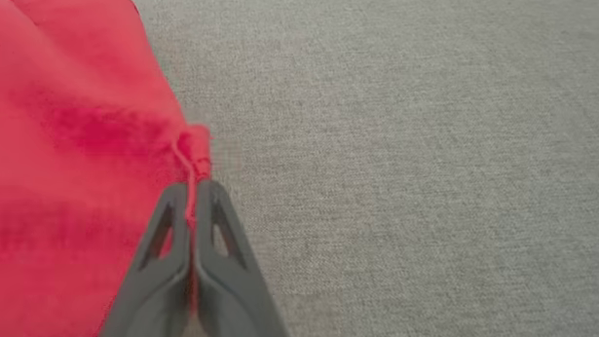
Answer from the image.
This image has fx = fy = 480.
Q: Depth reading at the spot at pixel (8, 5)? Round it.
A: 8 in
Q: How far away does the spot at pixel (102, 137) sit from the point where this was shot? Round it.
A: 6 in
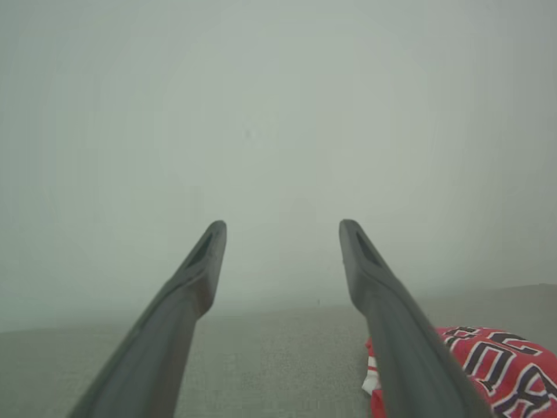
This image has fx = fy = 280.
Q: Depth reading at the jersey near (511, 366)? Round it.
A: 7 in
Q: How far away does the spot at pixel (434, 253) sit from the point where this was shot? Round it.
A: 24 in
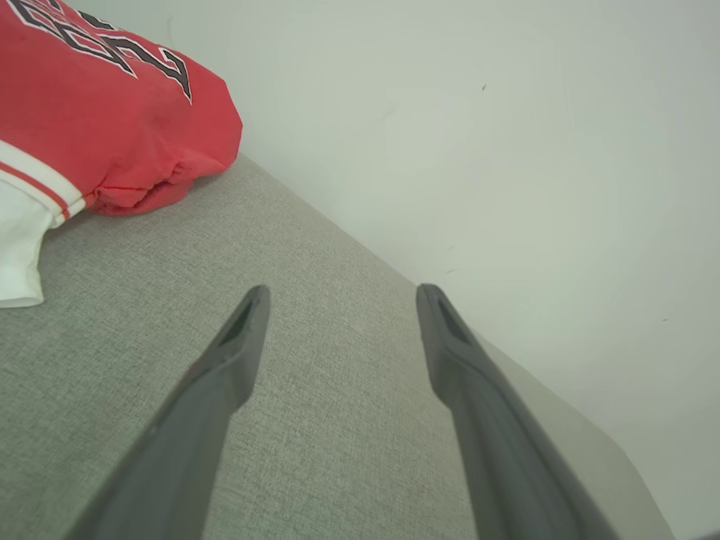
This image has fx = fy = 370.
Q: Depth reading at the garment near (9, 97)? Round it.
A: 6 in
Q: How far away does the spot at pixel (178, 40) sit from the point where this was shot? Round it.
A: 20 in
